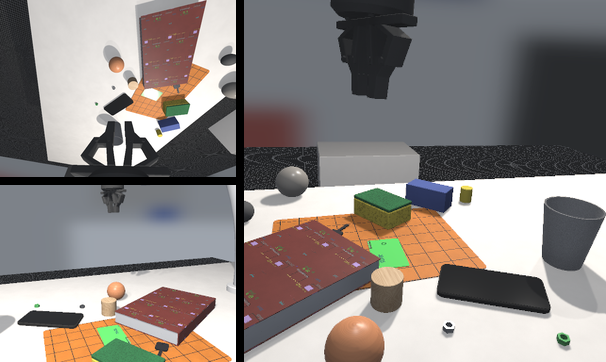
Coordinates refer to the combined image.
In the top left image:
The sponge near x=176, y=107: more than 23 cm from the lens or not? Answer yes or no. yes
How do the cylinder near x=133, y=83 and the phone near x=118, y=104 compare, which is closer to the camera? the cylinder
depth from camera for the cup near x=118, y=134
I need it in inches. 17.7 in
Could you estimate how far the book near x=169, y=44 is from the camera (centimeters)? 28.2 cm
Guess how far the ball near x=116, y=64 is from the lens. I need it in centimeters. 29.5 cm
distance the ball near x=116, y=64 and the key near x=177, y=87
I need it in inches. 11.5 in
